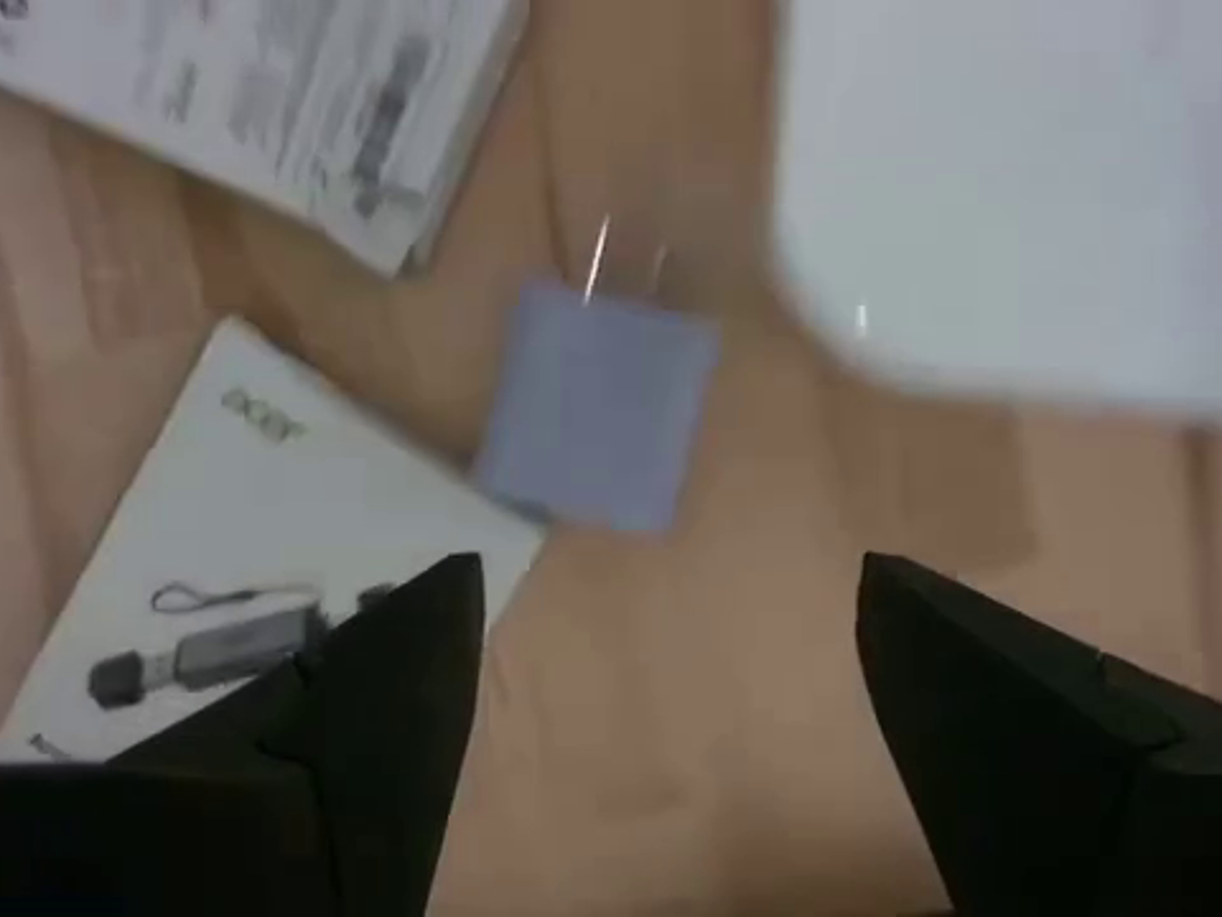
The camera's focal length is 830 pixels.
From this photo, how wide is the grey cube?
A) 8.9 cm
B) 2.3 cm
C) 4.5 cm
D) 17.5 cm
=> C
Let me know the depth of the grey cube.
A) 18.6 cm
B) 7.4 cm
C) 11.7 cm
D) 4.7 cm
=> A
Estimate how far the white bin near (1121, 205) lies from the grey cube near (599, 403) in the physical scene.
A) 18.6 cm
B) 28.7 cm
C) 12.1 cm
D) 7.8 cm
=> C
